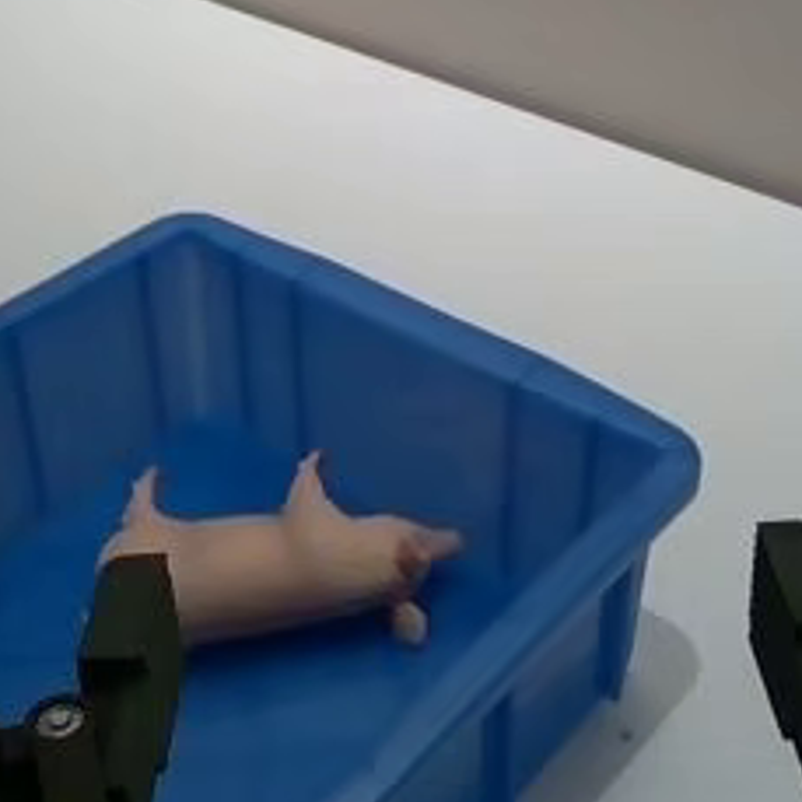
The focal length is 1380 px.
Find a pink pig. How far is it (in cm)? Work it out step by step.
Pixel: (302, 565)
Edges: (106, 548), (460, 548)
Apparent size = 460 - 106 = 354 px
True size ~ 9.2 cm
Distance from the camera = focal length * true size / apparent size = 1380 * 9.2 / 354 = 35.9 cm
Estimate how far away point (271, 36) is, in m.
0.680
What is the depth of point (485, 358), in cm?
35.3
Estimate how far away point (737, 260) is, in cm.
52.1
